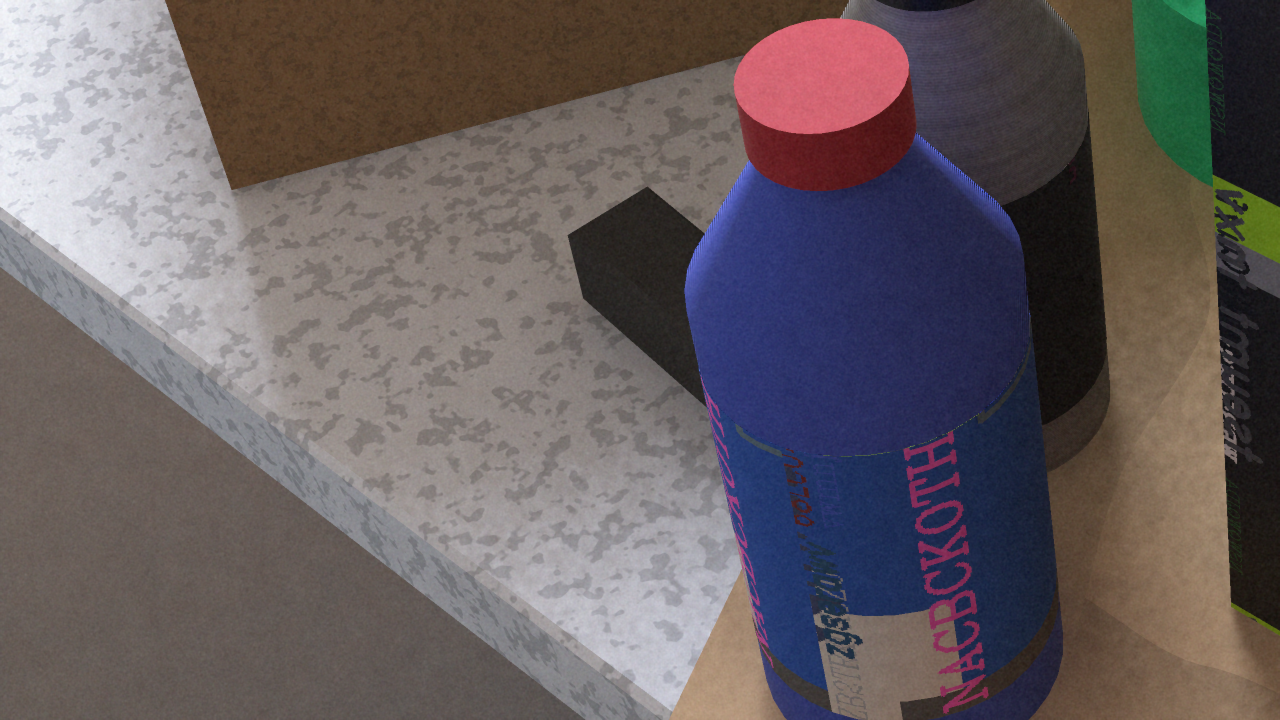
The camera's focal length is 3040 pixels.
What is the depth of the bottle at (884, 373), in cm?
54.9
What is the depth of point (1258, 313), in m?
0.549
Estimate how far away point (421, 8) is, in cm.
73.7
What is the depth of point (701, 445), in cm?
67.5
